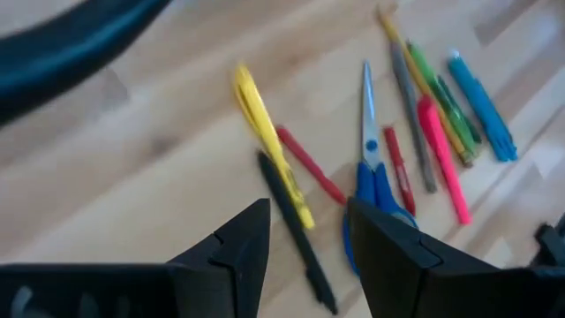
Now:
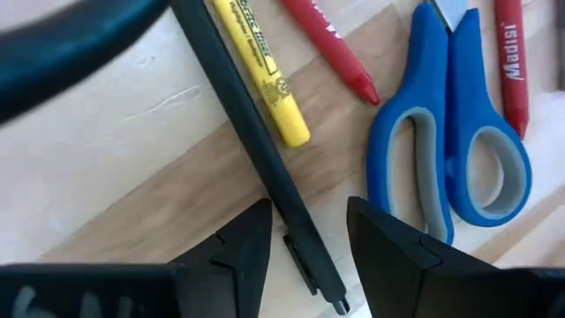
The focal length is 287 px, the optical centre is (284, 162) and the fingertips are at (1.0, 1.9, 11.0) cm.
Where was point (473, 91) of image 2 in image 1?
[386, 195]
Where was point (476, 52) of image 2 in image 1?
[385, 180]
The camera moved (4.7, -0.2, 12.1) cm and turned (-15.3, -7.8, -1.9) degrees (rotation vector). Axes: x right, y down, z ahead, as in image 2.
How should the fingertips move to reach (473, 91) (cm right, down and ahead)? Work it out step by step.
In image 1: (386, 195)
Lens distortion: small, but the shift is too small to rely on once the turn is undone
Depth by eye: about 11.2 cm
Right of the camera = (x - centre x) * depth / focal length = (473 - 284) * 11.2 / 287 = 7.4 cm
Down from the camera = (y - centre y) * depth / focal length = (91 - 162) * 11.2 / 287 = -2.8 cm
Offset = (right, down, depth) - fingertips = (7.4, -2.8, 11.2) - (1.0, 1.9, 11.0) = (6.4, -4.7, 0.2) cm
Is that point where the fingertips would close? no
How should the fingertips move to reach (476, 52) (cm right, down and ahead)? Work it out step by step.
In image 1: (385, 180)
Lens distortion: too large to triangulate
Depth by eye: about 11.0 cm
Right of the camera: about 7.5 cm
Down from the camera: about -4.3 cm
Offset = (right, down, depth) - fingertips = (7.5, -4.3, 11.0) - (1.0, 1.9, 11.0) = (6.5, -6.2, 0.0) cm
Is that point where the fingertips would close? no
